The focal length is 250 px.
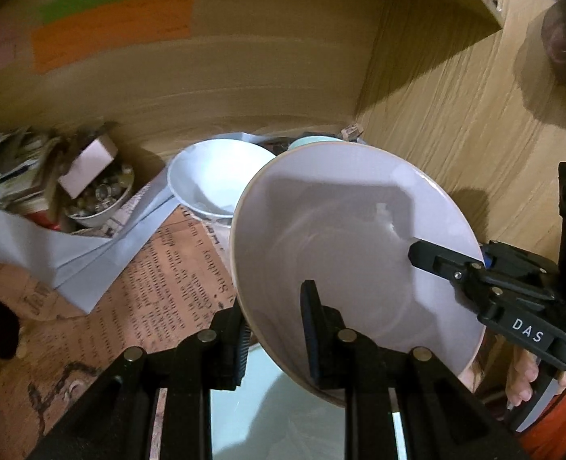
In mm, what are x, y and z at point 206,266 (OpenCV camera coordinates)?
(-78, 37, 246)

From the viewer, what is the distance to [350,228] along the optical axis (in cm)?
17.1

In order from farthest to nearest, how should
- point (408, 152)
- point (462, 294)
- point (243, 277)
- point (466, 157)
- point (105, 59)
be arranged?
point (408, 152)
point (466, 157)
point (105, 59)
point (462, 294)
point (243, 277)

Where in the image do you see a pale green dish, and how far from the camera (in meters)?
(278, 428), 0.149 meters

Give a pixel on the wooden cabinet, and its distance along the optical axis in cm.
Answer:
[440,105], 27.6 cm

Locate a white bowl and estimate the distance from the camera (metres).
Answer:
[214,178], 0.317 metres

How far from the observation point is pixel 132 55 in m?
0.196

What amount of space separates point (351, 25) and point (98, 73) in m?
0.371

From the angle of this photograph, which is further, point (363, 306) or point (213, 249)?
point (213, 249)

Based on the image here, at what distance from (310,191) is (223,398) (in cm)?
17.0

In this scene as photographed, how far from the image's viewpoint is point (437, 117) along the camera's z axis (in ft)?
0.945

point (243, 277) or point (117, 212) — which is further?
point (117, 212)

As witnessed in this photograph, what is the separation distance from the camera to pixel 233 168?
323 mm

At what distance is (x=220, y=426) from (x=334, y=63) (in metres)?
0.483

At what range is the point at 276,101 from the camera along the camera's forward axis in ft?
1.146

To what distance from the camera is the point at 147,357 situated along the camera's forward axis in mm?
68

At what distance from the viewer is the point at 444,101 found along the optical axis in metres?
0.266

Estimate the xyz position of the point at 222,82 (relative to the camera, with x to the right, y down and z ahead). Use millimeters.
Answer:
(-81, -200, 286)

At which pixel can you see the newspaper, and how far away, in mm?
[166, 279], 228 mm

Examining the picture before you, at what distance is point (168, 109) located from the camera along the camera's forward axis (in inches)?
10.84

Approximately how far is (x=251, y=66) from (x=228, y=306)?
0.994 ft
